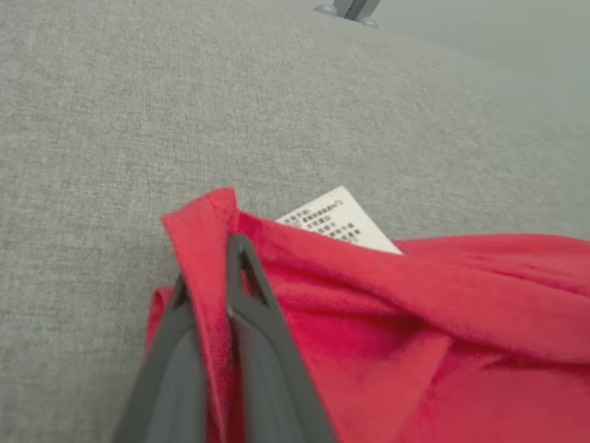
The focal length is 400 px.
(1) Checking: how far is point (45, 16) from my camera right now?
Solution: 16.4 centimetres.
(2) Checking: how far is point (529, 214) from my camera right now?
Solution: 21.6 centimetres.
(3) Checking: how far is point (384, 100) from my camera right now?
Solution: 23.0 centimetres.
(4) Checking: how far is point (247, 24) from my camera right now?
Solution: 23.2 centimetres.
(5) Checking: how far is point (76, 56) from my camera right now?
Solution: 15.6 centimetres.
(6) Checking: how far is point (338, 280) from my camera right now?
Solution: 12.7 centimetres.
